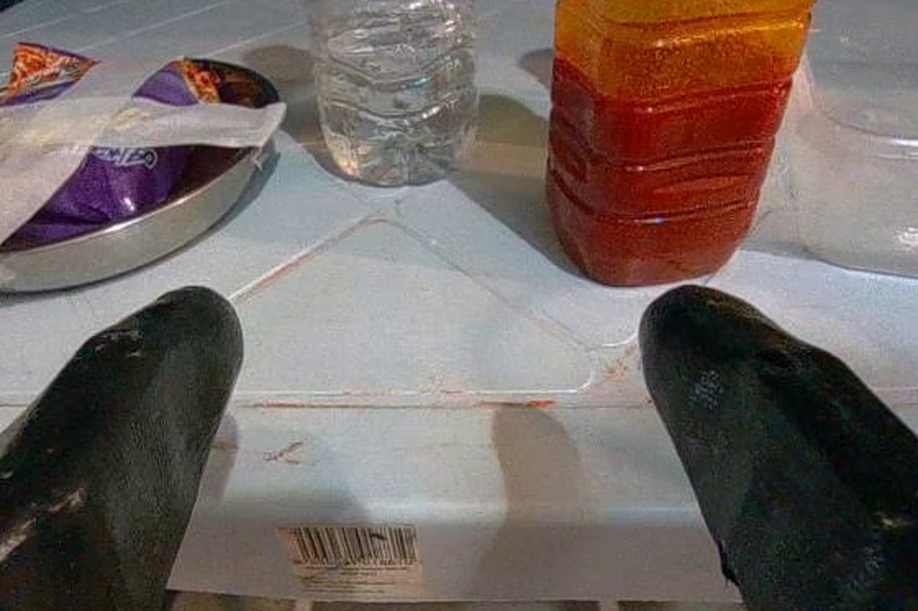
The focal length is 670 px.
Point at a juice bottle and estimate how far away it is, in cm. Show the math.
Pixel: (679, 81)
Edges: (552, 83), (789, 95)
Size in pixels = √((789 − 552)² + (95 − 83)²) = 237 px
Physical size ≈ 5.9 cm
Distance = focal length × physical size ÷ size in pixels = 670 × 5.9 ÷ 237 = 16.7 cm
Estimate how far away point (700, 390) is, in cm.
8.3
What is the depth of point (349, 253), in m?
0.22
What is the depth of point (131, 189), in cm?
22.4
